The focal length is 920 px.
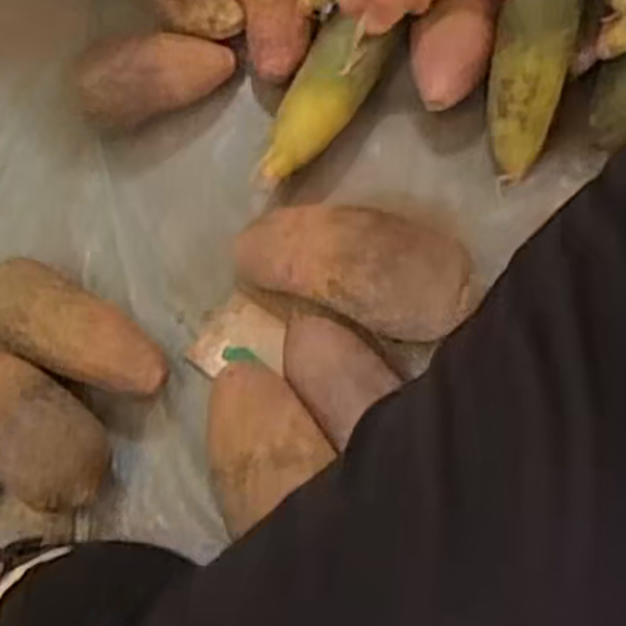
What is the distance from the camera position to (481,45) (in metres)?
0.701

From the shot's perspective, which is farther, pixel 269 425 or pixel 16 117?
pixel 16 117

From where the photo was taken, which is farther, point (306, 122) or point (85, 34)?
point (85, 34)

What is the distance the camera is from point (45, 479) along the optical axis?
1.930 feet

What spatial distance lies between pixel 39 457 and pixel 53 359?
73 mm

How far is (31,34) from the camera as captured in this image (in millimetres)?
766

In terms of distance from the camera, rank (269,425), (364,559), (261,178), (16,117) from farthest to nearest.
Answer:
1. (16,117)
2. (261,178)
3. (269,425)
4. (364,559)

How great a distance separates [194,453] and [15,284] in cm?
17.5

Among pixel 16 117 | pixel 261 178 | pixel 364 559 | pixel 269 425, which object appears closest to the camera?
pixel 364 559

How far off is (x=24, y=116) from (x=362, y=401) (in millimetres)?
378

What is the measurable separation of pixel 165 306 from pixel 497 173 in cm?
27.1

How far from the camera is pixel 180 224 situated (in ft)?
2.307

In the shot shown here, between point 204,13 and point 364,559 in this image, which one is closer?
point 364,559

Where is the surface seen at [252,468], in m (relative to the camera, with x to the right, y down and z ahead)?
(-0.040, 0.100, 0.593)

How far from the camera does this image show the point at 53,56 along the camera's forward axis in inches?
30.21

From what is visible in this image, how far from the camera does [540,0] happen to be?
2.219 feet

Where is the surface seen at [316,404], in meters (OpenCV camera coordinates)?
(0.002, 0.061, 0.620)

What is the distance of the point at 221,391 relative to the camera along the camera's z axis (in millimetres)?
626

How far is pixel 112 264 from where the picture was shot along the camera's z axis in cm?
68.9

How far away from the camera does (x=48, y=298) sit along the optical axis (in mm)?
623

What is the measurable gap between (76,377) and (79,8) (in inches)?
13.42

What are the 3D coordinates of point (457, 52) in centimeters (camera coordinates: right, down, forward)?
(10.8, -19.8, 70.5)

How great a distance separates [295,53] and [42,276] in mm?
256
